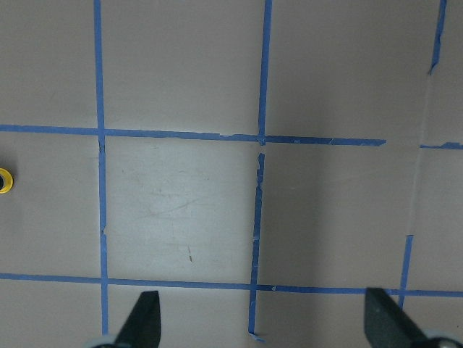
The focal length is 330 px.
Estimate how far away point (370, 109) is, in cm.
49.2
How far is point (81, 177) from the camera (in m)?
0.51
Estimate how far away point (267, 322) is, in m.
0.55
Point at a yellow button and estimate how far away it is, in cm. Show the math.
Pixel: (7, 177)
Edge pixels: (6, 170), (6, 191)
Apparent span = 191 − 170 = 21 px
Real span ≈ 3.2 cm
Distance = focal length × real span ÷ apparent span = 330 × 3.2 ÷ 21 = 50.3 cm
